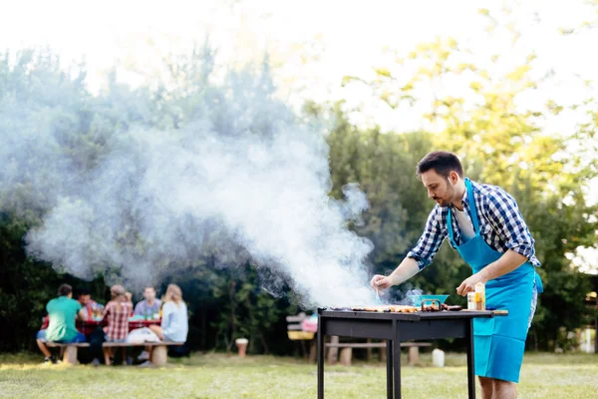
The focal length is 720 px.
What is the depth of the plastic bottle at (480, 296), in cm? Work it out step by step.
Edges: (479, 282), (481, 310)
True span ≈ 13.5 cm
Span in pixels = sqrt((481 - 479)^2 + (310 - 282)^2) = 28 px
Distance from the camera = focal length * true span / span in pixels = 720 * 13.5 / 28 = 347.1 cm
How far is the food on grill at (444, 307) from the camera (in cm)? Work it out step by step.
Edges: (420, 307), (461, 307)
True span ≈ 19.6 cm
Span in pixels = 461 - 420 = 41 px
Distance from the camera = focal length * true span / span in pixels = 720 * 19.6 / 41 = 344.2 cm
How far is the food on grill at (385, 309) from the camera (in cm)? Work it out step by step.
Edges: (352, 307), (420, 309)
True span ≈ 32.7 cm
Span in pixels = sqrt((420 - 352)^2 + (309 - 307)^2) = 68 px
Distance from the camera = focal length * true span / span in pixels = 720 * 32.7 / 68 = 346.2 cm
